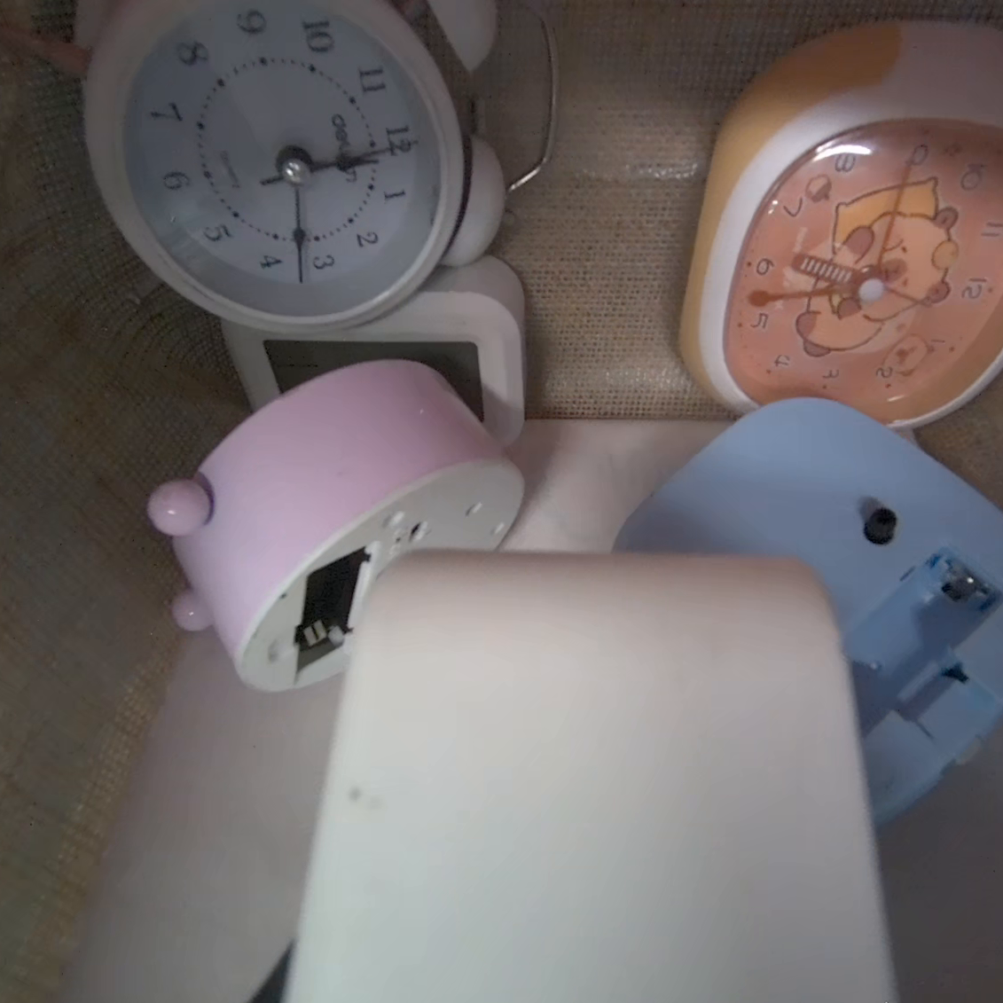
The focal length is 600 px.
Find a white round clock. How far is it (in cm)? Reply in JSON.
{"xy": [295, 179], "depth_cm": 14.0}
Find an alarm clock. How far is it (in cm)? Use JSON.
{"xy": [910, 157], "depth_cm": 14.2}
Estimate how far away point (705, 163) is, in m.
0.17
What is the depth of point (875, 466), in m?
0.15
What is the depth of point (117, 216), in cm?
13.6
